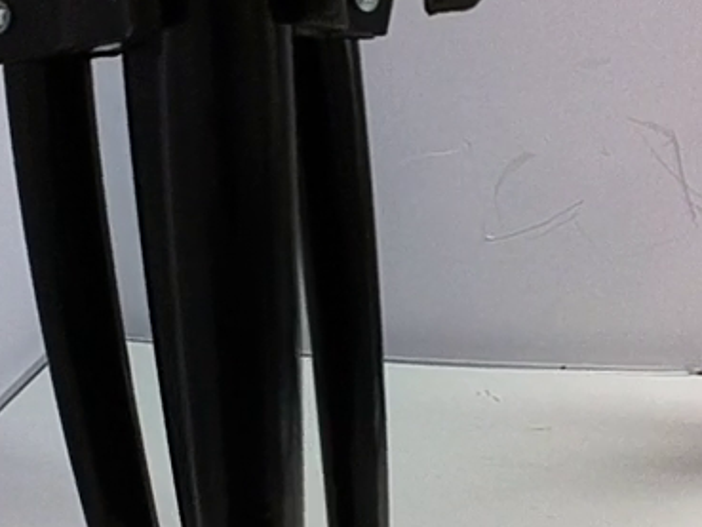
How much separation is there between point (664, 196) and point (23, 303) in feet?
2.044

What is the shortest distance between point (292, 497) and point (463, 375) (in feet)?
1.708

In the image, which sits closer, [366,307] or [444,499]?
[366,307]

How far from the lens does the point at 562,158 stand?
556 mm

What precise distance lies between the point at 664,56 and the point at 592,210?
156 mm

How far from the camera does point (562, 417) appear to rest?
0.511 metres

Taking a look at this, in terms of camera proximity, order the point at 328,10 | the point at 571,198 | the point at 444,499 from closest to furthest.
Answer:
the point at 328,10 → the point at 444,499 → the point at 571,198

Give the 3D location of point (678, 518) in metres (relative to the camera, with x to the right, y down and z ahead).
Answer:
(0.232, 0.173, 0.390)

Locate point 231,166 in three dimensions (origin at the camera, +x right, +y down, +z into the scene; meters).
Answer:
(-0.011, -0.009, 0.060)

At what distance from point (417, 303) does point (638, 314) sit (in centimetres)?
22.0

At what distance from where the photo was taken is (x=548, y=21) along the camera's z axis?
0.518 metres

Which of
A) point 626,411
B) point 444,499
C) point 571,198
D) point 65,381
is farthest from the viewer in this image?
point 571,198

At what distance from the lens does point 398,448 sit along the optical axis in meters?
0.480

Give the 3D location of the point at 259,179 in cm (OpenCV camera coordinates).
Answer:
(-0.9, -0.8, 6.1)

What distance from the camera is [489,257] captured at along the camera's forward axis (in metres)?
0.589

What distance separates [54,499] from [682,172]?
0.591 m

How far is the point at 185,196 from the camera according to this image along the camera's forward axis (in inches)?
2.39

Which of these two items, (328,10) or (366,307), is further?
(366,307)

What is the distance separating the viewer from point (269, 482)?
0.070m

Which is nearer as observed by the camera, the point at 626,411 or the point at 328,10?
the point at 328,10

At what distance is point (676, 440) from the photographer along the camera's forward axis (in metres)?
0.471

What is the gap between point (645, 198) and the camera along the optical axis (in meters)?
0.559

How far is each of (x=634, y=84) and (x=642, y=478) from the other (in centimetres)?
32.9
